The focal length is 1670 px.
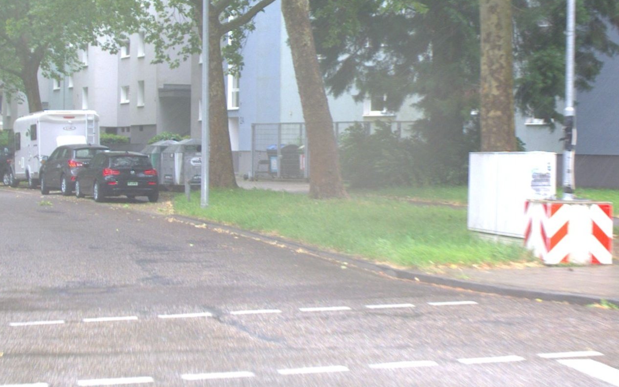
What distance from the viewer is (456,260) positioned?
19822mm

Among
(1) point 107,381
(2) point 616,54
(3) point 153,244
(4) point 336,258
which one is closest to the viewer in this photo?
(1) point 107,381

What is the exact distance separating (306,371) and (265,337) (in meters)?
1.75

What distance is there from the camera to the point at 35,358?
1223cm

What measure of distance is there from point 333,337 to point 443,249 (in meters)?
6.73

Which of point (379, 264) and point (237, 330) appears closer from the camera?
point (237, 330)

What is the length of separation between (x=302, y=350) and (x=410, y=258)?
757 cm

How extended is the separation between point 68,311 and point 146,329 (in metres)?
1.66

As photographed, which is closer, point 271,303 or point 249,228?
point 271,303

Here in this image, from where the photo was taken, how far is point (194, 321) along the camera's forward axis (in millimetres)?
14563

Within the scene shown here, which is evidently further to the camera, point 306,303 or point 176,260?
point 176,260

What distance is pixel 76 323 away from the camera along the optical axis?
14175mm

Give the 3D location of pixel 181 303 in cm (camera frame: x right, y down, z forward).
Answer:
(-125, 108, 1640)

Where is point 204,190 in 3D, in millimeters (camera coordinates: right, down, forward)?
(-2597, -85, 41088)

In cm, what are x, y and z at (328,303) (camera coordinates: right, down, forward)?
(18, 107, 1634)

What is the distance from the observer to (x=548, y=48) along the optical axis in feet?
159

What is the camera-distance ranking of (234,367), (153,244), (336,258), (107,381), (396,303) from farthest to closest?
(153,244), (336,258), (396,303), (234,367), (107,381)

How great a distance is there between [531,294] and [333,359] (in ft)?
17.3

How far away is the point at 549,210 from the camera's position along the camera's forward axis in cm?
2034

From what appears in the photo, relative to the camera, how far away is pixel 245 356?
1235 centimetres

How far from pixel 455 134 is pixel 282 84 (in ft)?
69.5

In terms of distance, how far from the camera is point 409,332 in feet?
46.4

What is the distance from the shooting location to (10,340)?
45.3ft
